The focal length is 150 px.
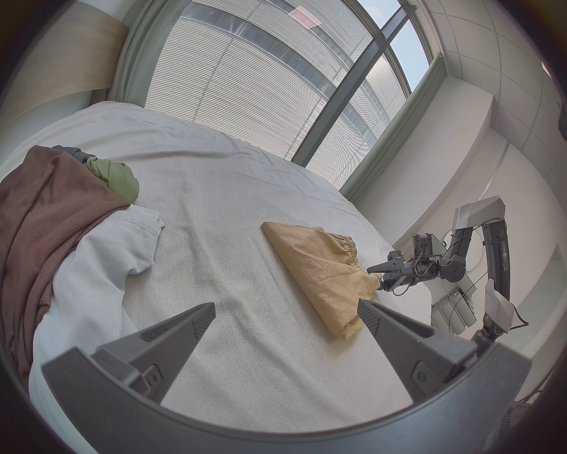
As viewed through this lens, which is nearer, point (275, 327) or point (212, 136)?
point (275, 327)

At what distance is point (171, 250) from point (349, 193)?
1945mm

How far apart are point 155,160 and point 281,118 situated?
1121 mm

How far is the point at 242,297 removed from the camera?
0.198 m

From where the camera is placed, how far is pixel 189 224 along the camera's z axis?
23.5 cm

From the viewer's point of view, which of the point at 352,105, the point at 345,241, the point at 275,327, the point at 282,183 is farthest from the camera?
the point at 352,105

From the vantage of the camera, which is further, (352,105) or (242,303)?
(352,105)

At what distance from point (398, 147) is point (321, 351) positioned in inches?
90.33

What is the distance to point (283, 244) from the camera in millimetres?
291

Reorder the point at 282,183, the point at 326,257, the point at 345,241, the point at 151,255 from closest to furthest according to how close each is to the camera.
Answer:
the point at 151,255
the point at 326,257
the point at 345,241
the point at 282,183

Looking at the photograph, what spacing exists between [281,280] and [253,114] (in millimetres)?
1213

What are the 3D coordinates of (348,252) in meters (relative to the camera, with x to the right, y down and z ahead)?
(0.168, 0.064, 0.376)

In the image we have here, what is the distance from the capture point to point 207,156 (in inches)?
17.77

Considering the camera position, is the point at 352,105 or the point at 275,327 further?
the point at 352,105

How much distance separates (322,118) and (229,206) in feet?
4.482

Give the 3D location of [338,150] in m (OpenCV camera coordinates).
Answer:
(0.582, -0.818, 1.453)

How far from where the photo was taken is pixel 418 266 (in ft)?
0.990

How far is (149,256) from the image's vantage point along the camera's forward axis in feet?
0.483

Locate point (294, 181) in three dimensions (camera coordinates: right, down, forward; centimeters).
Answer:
(5.9, -23.7, 77.3)

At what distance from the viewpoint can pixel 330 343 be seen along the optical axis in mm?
205

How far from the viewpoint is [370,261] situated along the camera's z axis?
50.8 cm

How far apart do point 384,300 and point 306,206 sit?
0.416 m

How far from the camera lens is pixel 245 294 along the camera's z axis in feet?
0.667
